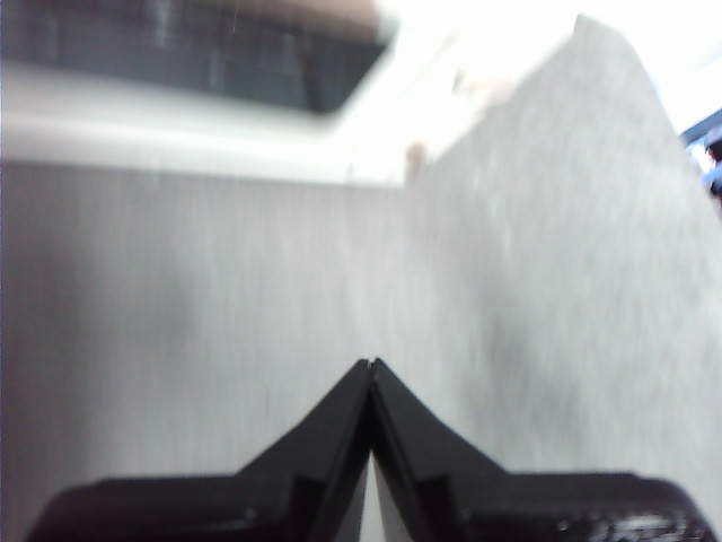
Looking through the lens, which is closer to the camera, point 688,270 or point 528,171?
point 528,171

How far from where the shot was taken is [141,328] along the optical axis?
12.42 inches

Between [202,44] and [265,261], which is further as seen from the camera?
[265,261]

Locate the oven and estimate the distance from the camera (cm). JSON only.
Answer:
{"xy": [192, 55], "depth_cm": 26.0}

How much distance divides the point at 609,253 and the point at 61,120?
0.587 metres

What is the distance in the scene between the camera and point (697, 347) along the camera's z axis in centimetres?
65.5

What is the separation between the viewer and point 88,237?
0.320 metres

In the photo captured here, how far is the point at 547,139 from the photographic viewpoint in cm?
66.3

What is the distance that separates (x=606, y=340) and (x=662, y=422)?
106 millimetres

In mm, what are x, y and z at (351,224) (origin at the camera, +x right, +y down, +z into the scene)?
(-15, -41, 436)

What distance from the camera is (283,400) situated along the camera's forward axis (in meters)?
0.344

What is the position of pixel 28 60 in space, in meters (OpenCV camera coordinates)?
(-0.158, -0.098, 0.238)

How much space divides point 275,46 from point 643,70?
0.901 m

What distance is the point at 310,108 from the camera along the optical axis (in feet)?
1.052

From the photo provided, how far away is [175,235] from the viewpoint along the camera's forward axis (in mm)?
350

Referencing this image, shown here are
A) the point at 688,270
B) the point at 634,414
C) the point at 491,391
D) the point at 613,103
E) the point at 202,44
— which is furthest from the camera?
the point at 613,103

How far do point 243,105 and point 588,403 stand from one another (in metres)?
0.418

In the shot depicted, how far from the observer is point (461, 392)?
427 millimetres
